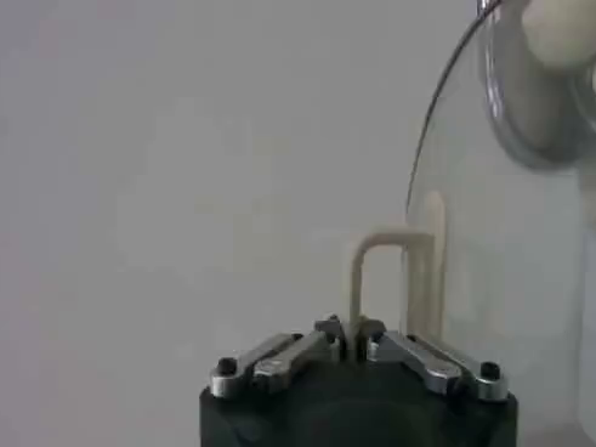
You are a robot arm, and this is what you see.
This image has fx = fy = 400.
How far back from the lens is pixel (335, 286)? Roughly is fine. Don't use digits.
Fifty-eight centimetres.
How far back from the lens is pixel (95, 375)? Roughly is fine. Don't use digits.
Sixty-four centimetres.
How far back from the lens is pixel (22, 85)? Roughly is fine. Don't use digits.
Fifty-eight centimetres.
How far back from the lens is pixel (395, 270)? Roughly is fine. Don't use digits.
Fifty-six centimetres.
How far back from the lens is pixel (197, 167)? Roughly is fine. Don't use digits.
Fifty-seven centimetres.
